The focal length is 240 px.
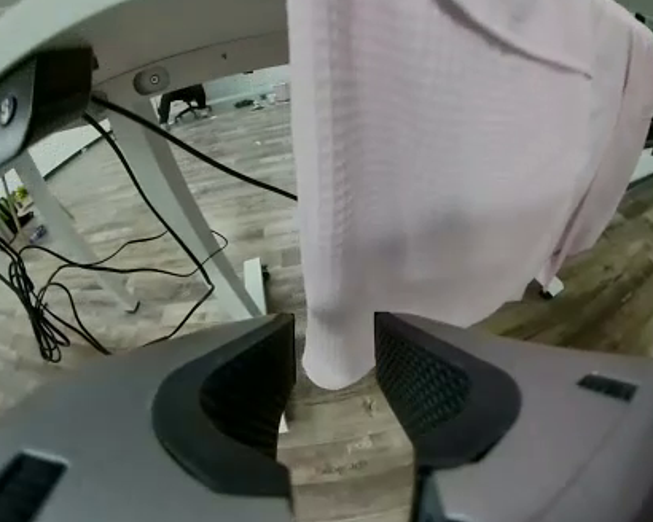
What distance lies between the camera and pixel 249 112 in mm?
2737

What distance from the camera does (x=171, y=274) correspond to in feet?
3.466

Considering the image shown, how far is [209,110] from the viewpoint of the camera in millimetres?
3186

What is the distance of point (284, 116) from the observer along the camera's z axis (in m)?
2.351

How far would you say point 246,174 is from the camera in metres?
1.504

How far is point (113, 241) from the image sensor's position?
119.3 centimetres

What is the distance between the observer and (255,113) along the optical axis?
263.5 cm

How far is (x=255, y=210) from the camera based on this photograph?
1.256 m

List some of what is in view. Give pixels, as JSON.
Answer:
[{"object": "hanging hem", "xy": [352, 198]}, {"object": "white table leg", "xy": [169, 198]}]
